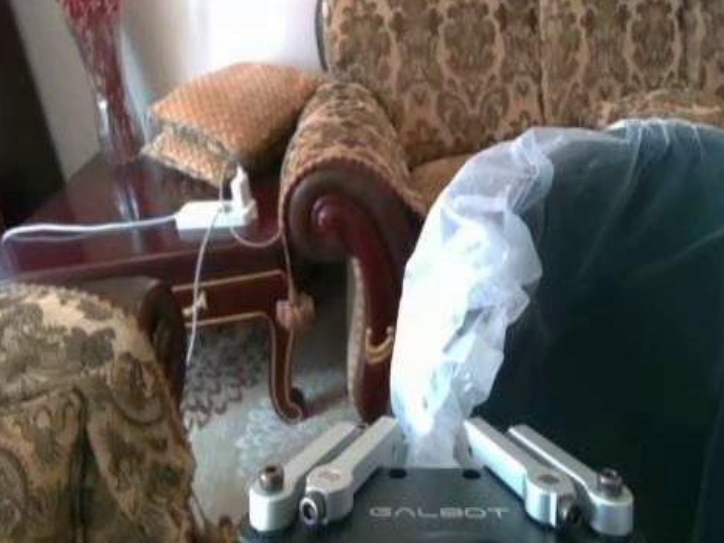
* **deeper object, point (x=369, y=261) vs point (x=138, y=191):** Point (x=138, y=191)
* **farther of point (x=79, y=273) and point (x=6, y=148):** Point (x=6, y=148)
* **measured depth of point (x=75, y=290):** 0.8 m
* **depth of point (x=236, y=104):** 1.6 m
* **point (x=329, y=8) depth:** 1.7 m
